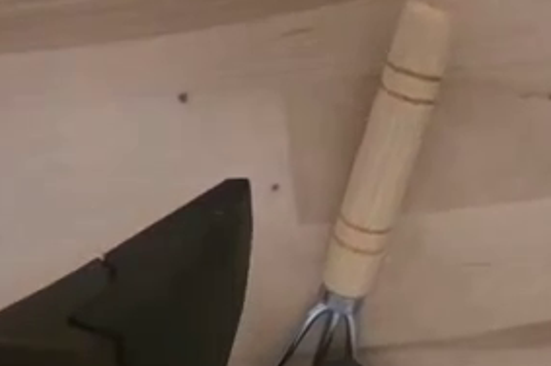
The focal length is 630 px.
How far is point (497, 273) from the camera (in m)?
0.209
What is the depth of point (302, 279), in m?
0.208
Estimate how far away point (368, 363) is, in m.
0.215
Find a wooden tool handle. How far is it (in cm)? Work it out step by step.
Position in the image: (415, 65)
Endpoints: (341, 295), (433, 8)
Span in the image = √((433 - 341)² + (295 - 8)²) = 301 px
Physical span ≈ 9.4 cm
Depth = focal length · physical span / span in the image = 630 · 9.4 / 301 = 19.7 cm
